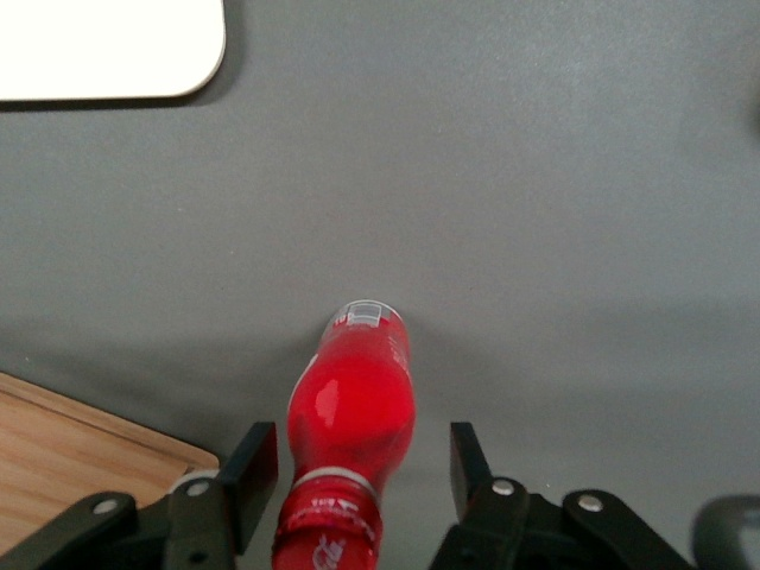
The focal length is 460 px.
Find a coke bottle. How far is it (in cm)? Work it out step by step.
Pixel: (353, 409)
Opposite edges: (287, 431), (409, 444)
Apparent size = sqrt((409 - 287)^2 + (444 - 431)^2) = 123 px
Physical size ≈ 4.2 cm
Depth = focal length * physical size / apparent size = 460 * 4.2 / 123 = 15.7 cm
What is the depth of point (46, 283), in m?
0.28
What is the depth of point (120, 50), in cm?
25.3
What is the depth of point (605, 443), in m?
0.31
